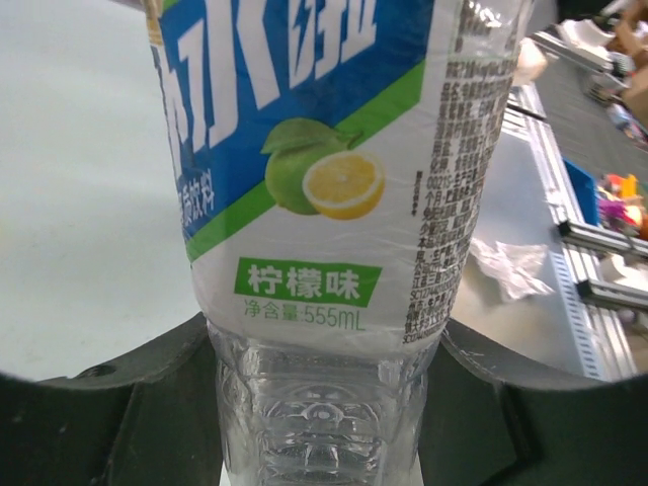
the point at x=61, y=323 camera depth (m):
0.37
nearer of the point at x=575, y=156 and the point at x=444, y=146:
point at x=444, y=146
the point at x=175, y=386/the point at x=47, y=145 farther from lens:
point at x=47, y=145
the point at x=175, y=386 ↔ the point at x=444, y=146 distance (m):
0.07
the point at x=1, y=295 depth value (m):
0.36
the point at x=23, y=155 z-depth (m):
0.43
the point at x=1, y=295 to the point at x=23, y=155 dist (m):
0.16
